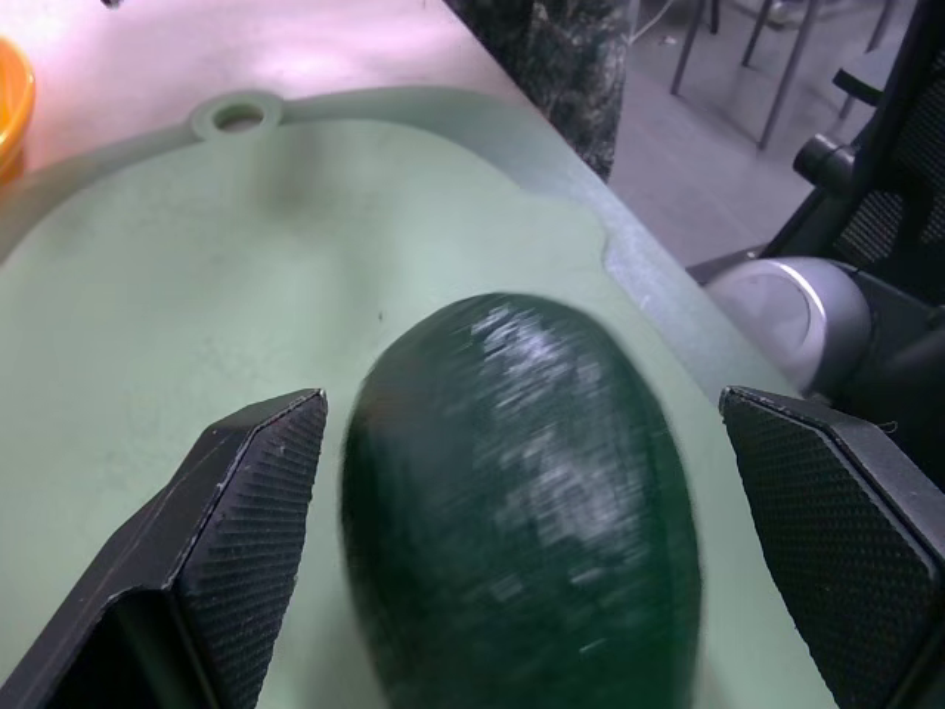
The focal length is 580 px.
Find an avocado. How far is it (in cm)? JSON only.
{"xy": [520, 532], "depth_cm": 7.2}
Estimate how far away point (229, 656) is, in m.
0.07
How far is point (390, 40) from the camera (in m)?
0.27
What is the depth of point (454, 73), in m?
0.25
